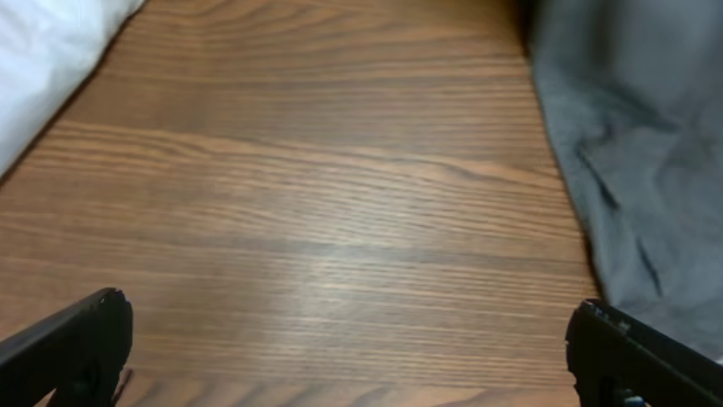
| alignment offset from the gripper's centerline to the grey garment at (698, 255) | 28.2 cm right / 16.8 cm down. |
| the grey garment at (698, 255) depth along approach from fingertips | 22.8 cm. |
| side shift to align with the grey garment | 28.2 cm right. |
